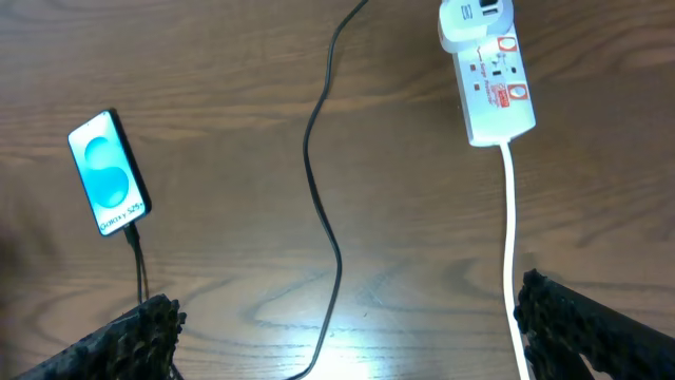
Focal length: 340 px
From the wrist camera view, how far is the white adapter at (477, 30) from the fingertips? Report lengths in inches. Digits only.
13.2

